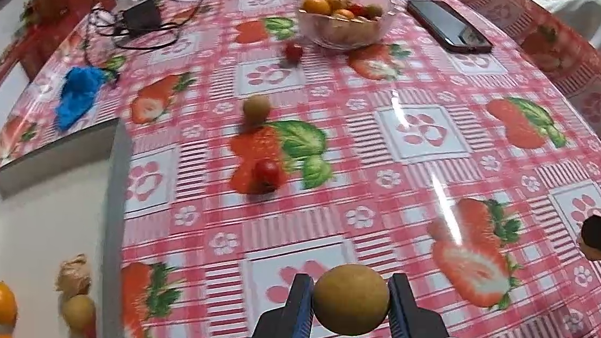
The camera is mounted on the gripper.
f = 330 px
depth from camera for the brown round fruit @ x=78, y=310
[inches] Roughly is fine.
I'd say 6 inches.
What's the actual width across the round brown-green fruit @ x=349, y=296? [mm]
25 millimetres
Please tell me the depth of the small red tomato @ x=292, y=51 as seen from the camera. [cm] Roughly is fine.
The depth is 33 centimetres.
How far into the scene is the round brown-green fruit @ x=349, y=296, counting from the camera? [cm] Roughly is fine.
Its depth is about 10 centimetres.
